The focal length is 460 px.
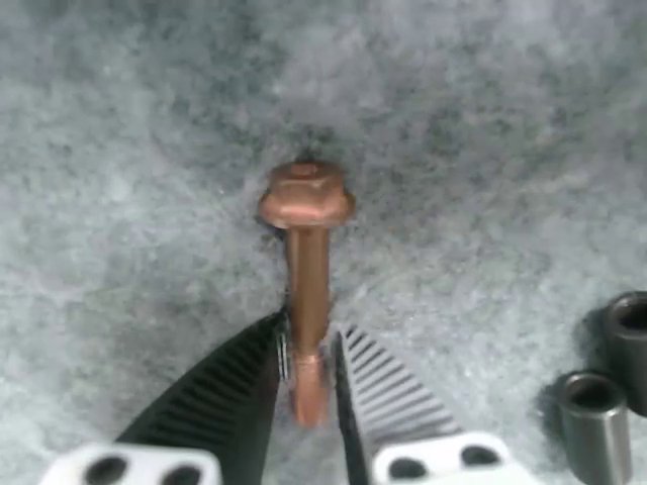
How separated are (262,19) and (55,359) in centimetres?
10.1

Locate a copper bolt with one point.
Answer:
(306,253)

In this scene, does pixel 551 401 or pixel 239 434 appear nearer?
pixel 239 434

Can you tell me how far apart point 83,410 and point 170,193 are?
0.240 feet

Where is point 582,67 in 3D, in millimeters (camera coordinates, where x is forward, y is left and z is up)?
(97, -55, 37)

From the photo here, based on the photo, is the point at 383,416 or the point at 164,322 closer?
the point at 383,416

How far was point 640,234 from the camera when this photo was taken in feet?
0.383

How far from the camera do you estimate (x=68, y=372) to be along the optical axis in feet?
0.406

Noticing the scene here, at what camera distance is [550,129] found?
0.338 feet

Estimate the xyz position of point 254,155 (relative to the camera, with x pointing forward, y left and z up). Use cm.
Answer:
(10.1, 1.5, 1.9)

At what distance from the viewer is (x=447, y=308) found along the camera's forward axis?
0.123 meters

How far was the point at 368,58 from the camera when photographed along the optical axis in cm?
9.4

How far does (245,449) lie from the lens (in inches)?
3.40

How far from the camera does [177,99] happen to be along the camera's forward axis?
9.5cm

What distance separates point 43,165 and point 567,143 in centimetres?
11.6

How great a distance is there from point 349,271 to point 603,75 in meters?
0.071

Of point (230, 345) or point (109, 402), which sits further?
point (109, 402)

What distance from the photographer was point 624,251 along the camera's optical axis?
11.8 cm
